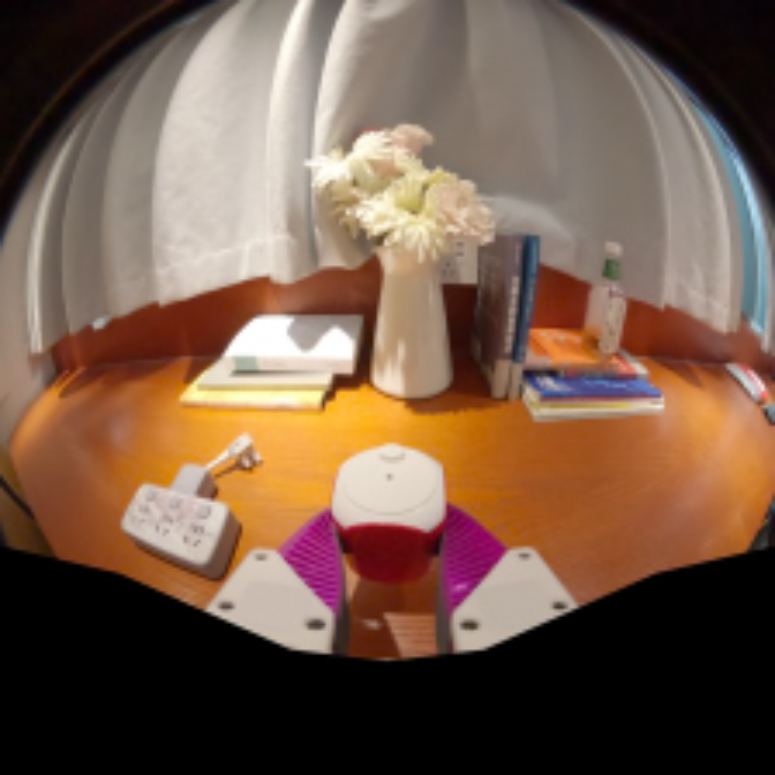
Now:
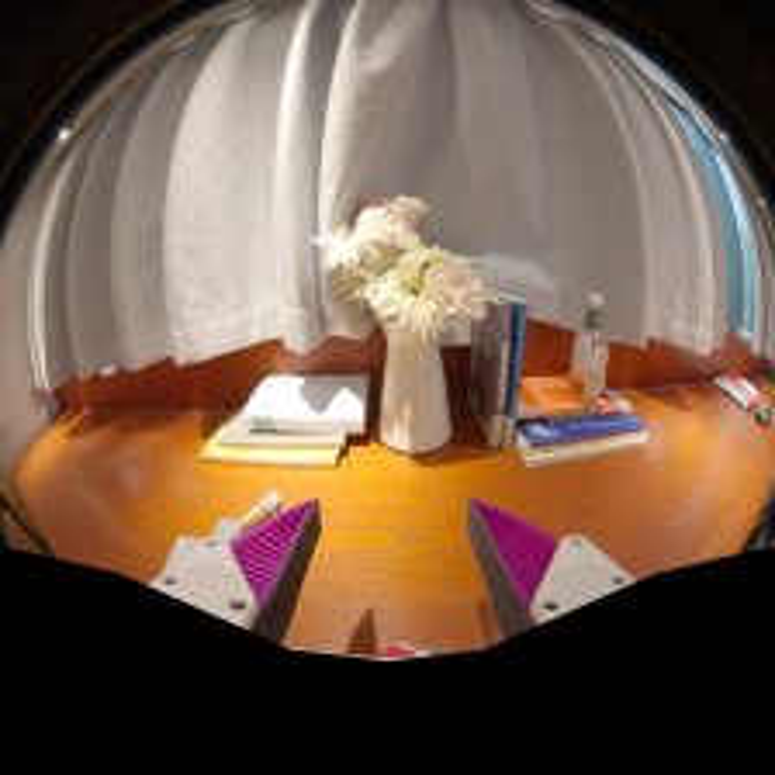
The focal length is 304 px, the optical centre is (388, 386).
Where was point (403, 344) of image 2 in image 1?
[399, 272]
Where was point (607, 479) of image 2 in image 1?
[622, 444]
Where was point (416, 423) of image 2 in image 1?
[411, 364]
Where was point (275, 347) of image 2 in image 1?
[265, 286]
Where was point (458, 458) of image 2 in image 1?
[457, 406]
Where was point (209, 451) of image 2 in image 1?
[188, 395]
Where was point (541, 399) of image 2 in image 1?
[552, 351]
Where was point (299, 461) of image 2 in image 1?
[280, 404]
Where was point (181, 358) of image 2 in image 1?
[164, 296]
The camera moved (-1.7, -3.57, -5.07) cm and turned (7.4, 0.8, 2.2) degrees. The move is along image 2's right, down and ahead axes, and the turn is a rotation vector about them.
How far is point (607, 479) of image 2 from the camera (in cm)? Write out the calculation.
Match in image 1: (622, 444)
Lens distortion: too large to triangulate
Depth ≈ 36.2 cm
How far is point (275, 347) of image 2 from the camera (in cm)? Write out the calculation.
Match in image 1: (265, 286)
Lens distortion: too large to triangulate
Depth ≈ 61.6 cm
